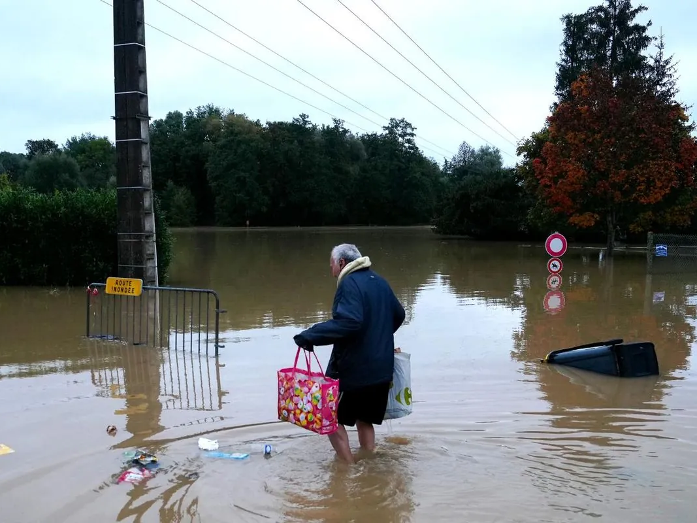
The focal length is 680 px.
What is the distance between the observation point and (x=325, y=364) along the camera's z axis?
890 cm

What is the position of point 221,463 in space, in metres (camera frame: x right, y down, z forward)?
(-0.99, 1.57, 5.27)

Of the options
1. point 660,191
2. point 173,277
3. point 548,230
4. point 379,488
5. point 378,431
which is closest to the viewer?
point 379,488

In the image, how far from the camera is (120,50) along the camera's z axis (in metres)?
11.7

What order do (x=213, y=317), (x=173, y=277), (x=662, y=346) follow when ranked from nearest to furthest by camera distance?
(x=662, y=346) < (x=213, y=317) < (x=173, y=277)

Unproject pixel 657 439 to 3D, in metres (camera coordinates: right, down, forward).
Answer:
(2.68, 1.54, 5.92)

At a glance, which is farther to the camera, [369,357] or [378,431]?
[378,431]

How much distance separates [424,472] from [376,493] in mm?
517

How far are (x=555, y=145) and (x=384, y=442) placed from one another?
2347 centimetres

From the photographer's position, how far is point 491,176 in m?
45.8

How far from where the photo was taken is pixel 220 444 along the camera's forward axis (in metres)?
5.75

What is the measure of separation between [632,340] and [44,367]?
8560 millimetres

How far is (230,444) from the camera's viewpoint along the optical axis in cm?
575

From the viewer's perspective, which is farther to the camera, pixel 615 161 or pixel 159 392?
pixel 615 161

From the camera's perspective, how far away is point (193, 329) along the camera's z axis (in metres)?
11.8

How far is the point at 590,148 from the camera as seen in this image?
26.2 meters

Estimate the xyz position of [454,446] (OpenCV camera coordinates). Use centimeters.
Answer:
(89, 155, 569)

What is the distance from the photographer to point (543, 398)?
735 cm

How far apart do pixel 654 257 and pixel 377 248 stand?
1679 centimetres

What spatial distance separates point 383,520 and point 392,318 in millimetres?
1427

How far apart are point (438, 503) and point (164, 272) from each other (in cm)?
1310

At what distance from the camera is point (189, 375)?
323 inches

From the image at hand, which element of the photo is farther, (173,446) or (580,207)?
(580,207)
